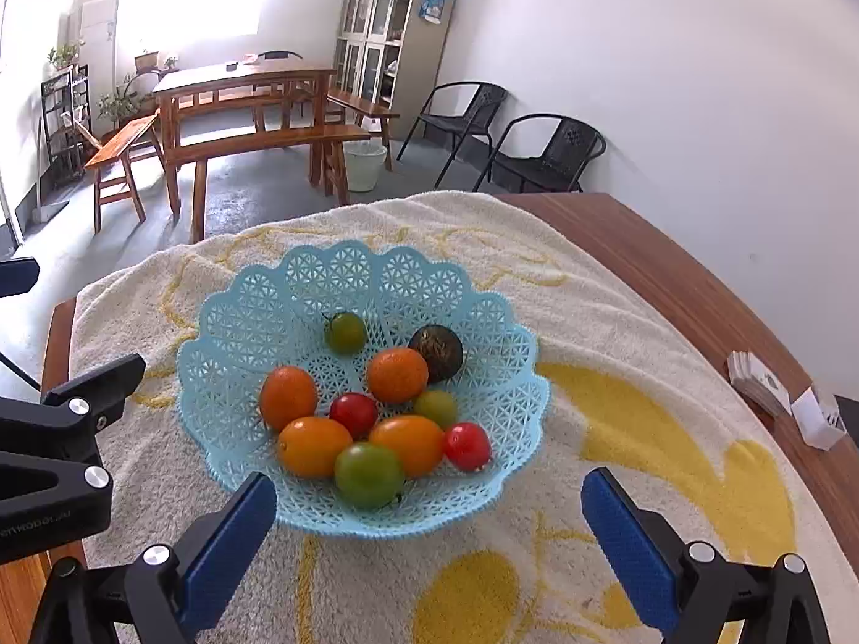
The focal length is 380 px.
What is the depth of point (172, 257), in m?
0.303
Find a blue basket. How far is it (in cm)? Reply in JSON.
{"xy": [255, 326], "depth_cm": 24.0}
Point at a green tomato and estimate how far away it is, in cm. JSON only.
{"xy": [368, 471], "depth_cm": 17.2}
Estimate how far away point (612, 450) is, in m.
0.255
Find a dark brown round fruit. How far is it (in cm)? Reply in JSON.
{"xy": [437, 343], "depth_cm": 25.2}
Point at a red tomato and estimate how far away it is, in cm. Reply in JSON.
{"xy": [468, 446], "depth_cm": 19.4}
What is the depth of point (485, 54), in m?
2.174
